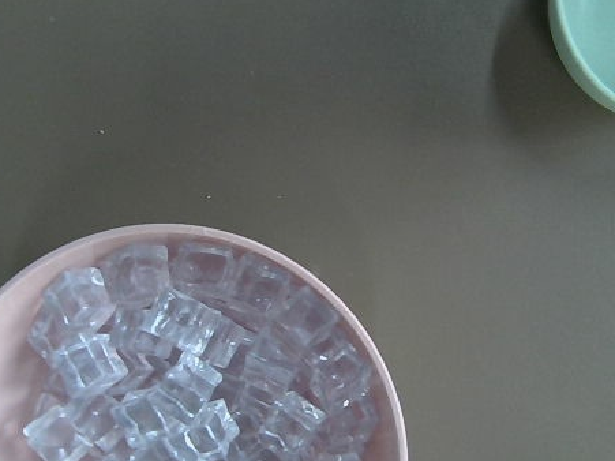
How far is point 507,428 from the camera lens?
34.8cm

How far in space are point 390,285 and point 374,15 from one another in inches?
5.85

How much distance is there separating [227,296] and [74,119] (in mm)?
152

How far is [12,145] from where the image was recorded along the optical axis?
358 mm

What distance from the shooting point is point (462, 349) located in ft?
1.144

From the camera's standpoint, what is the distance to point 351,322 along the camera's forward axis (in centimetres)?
25.4

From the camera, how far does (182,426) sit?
292 mm

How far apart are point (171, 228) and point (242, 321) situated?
5.6cm

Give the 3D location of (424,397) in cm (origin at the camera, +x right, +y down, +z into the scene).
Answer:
(6.6, 9.4, 35.0)

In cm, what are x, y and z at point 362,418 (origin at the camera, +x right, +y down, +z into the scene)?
(2.5, 8.5, 28.1)

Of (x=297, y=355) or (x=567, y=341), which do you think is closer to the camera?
(x=297, y=355)

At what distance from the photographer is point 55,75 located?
357 millimetres

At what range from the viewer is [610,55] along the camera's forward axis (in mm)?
335

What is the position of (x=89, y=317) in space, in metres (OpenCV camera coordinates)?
(-0.096, 0.038, 0.277)

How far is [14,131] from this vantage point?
358 mm

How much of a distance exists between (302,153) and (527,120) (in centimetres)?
12.4

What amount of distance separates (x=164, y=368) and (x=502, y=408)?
7.37 inches

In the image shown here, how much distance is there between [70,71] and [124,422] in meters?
0.195

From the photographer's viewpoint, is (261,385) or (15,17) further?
(15,17)

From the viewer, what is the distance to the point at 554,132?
34.6cm

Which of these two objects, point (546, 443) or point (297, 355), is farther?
point (546, 443)
